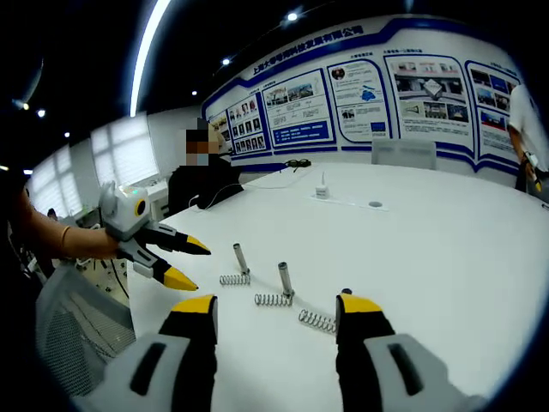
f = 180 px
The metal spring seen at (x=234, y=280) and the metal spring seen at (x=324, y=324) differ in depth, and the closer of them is the metal spring seen at (x=324, y=324).
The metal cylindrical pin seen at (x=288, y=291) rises 0.056 metres from the work surface.
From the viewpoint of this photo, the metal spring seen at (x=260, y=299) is 0.232 metres away.
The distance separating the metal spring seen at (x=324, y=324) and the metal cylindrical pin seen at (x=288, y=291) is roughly 0.070 metres.
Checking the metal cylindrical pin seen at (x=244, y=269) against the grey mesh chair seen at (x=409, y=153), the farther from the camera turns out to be the grey mesh chair.
